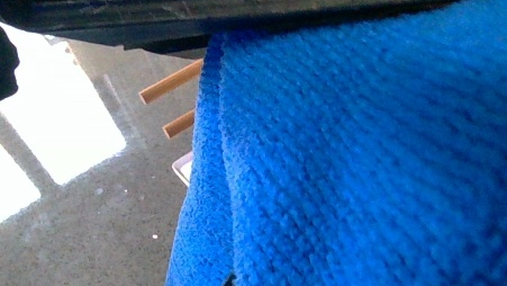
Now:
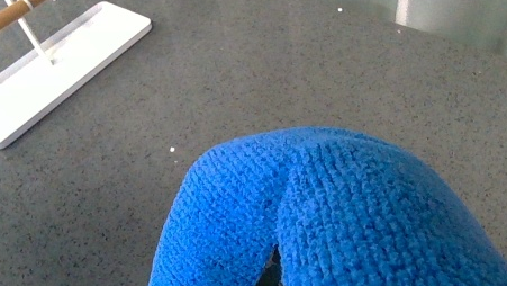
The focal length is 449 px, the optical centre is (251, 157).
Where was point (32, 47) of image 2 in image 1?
hidden
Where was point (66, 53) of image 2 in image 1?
hidden
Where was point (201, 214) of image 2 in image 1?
moved
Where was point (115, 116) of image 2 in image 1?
hidden
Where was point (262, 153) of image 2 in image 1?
moved
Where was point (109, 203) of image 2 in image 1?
hidden
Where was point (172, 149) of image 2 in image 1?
hidden
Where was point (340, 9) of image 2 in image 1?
out of view
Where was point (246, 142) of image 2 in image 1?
moved
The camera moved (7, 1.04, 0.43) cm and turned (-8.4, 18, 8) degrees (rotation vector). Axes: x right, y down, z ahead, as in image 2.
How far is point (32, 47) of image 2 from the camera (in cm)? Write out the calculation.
In image 1: hidden, so can't triangulate
Depth by eye ≈ 62.0 cm
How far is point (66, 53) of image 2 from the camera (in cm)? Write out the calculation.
In image 1: hidden, so can't triangulate
Depth by eye ≈ 59.0 cm
